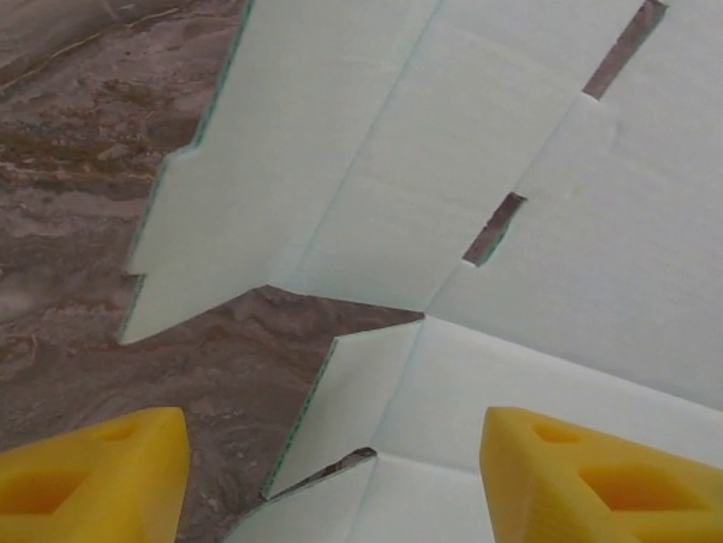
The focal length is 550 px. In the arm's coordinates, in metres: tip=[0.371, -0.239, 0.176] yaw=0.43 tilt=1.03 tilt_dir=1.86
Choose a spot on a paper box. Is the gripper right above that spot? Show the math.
Paper box: at (569, 286)
Going straight down, the gripper lands at: (246, 519)
Gap right in the image ≈ 0.063 m
Gap up in the image ≈ 0.041 m
Image right, in the arm's axes = (cos(yaw), sin(yaw)) = (cos(0.43), sin(0.43)) = (0.909, 0.417)
Image up, in the arm's axes = (-sin(yaw), cos(yaw)) = (-0.417, 0.909)
Move = gap right × image right + gap up × image up = 0.063 × (0.909, 0.417) + 0.041 × (-0.417, 0.909) = (0.040, 0.064) m
Goal = tip + move = (0.371, -0.239) + (0.040, 0.064) = (0.411, -0.175) m
Length of the move = √(0.040² + 0.064²) = 0.075 m
Lined up (within 0.02 m)? 0.075 ≥ 0.02, so no
